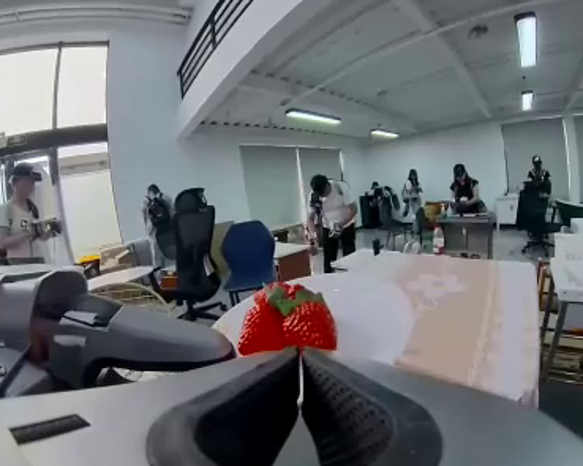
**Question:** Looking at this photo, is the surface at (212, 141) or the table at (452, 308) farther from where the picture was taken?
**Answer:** the surface at (212, 141)

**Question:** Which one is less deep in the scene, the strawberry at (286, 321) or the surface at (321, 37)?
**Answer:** the strawberry at (286, 321)

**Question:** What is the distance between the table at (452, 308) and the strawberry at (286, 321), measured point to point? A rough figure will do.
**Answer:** 2 feet

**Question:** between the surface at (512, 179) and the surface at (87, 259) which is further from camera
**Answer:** the surface at (512, 179)

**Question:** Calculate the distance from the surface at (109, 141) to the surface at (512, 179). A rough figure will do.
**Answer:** 27 feet

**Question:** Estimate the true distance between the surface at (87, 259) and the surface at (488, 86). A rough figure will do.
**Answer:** 24 feet

